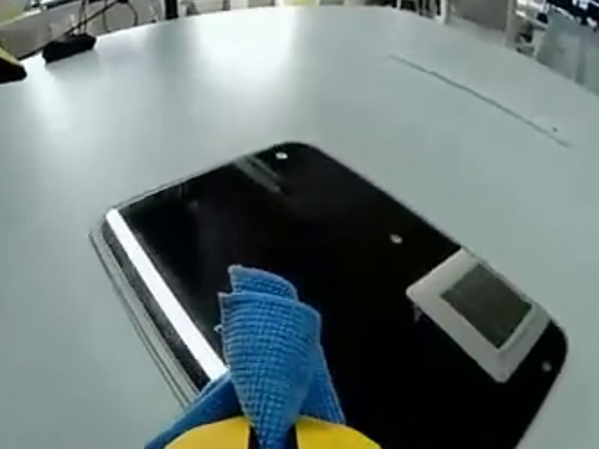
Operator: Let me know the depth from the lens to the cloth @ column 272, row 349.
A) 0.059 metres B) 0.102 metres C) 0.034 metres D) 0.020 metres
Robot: B
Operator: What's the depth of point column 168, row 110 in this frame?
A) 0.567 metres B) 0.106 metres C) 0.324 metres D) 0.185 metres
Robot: C
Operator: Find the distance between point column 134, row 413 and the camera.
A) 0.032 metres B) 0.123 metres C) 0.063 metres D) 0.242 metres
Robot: B
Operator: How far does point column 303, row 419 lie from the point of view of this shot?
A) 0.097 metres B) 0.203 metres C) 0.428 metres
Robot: A
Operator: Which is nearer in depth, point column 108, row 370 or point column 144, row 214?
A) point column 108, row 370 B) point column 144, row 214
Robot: A
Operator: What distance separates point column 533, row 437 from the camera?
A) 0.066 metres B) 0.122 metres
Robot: B
